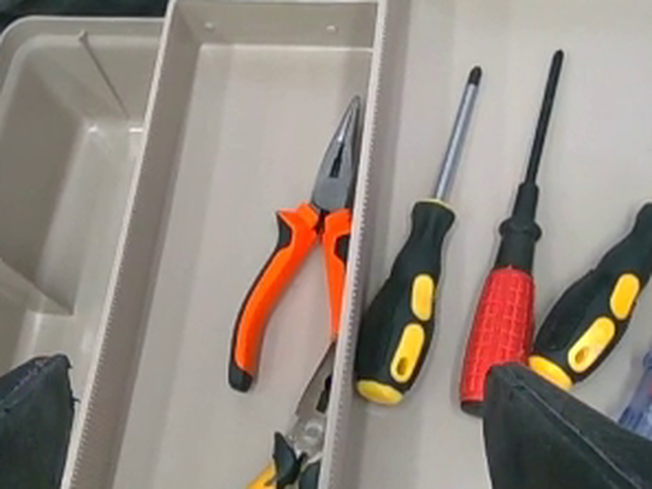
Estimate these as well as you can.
| point column 321, row 36 distance from viewpoint | 469 mm |
| nearer the camera, point column 615, row 58 or point column 5, row 332 | point column 615, row 58 |
| deeper of point column 31, row 387 and point column 433, row 42 | point column 433, row 42 |
| less depth (point column 481, row 301 vs point column 71, row 163) | point column 481, row 301 |
